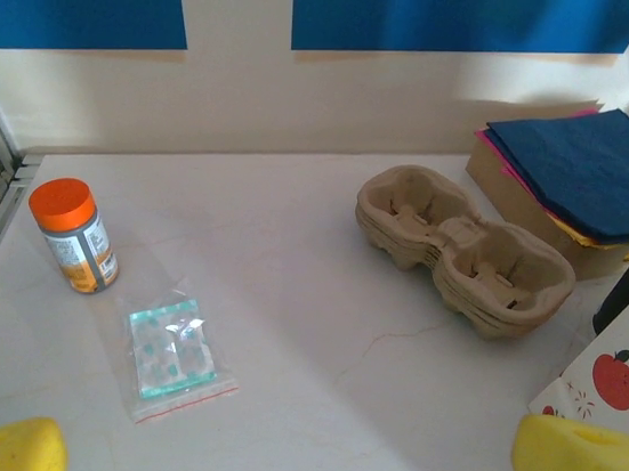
Query: Toward which side of the frame must the small zip bag @ [171, 355] be moved to get to the cardboard carrier? Say left or right.
Result: Right.
Query: In the picture, would the orange-capped bottle be moved right or left to get to the cardboard carrier?
Result: Right.
Query: Compared to the small zip bag @ [171, 355], which way vertically is the orange-capped bottle in the image, down or up?
Result: Up.
